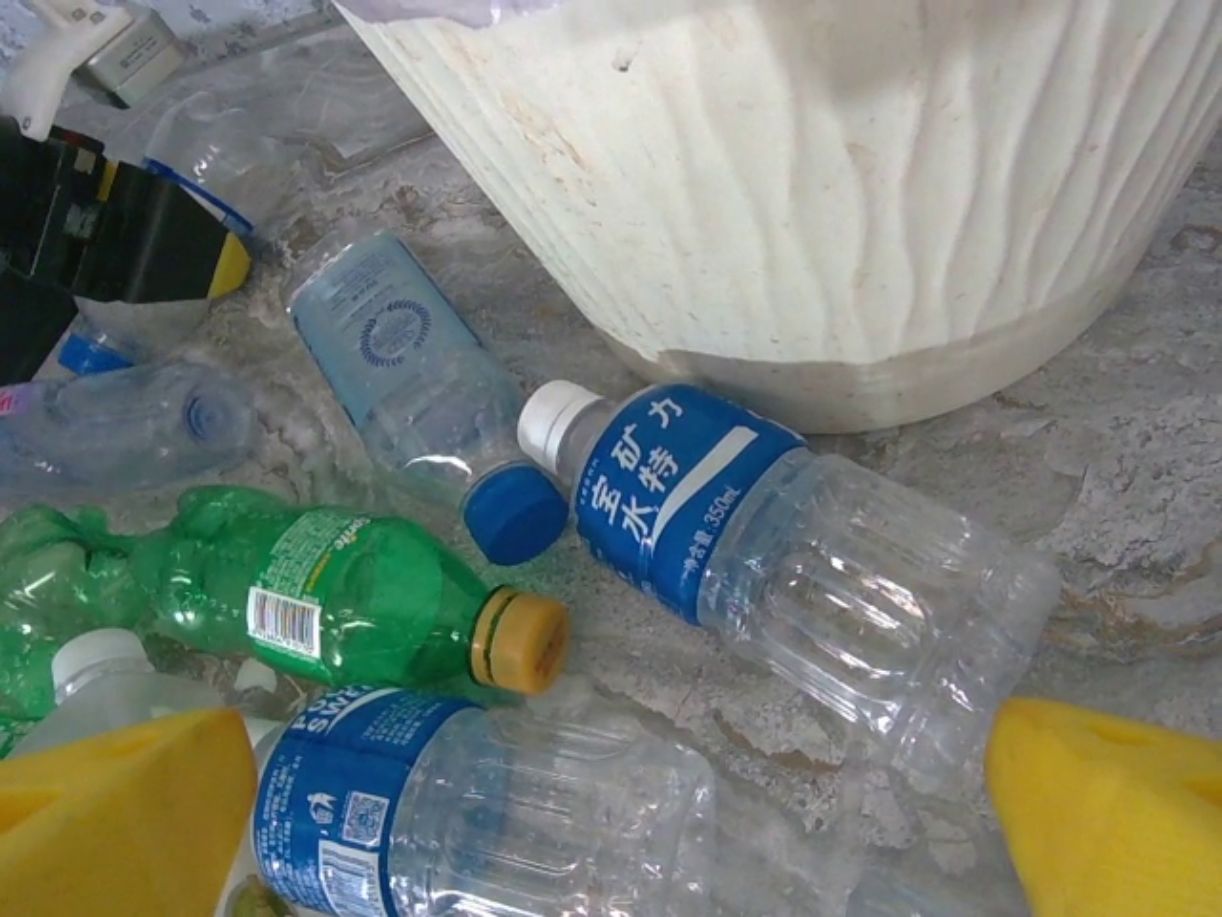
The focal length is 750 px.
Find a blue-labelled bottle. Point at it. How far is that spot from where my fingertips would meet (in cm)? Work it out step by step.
Where the fingertips would meet: at (622, 741), depth ≈ 9.3 cm
Blue-labelled bottle: at (902, 612), depth ≈ 16.9 cm
Ahead = object depth - fingertip depth = 16.9 - 9.3 = 7.6 cm
Right of the fingertips ≈ 6.5 cm
Down from the fingertips ≈ -0.1 cm
Straight-line distance = √(ahead² + right² + down²) = √(7.6² + 6.5² + (-0.1)²) = 10.0 cm
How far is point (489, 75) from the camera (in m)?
0.13
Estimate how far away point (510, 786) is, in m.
0.19
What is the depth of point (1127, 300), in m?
0.24
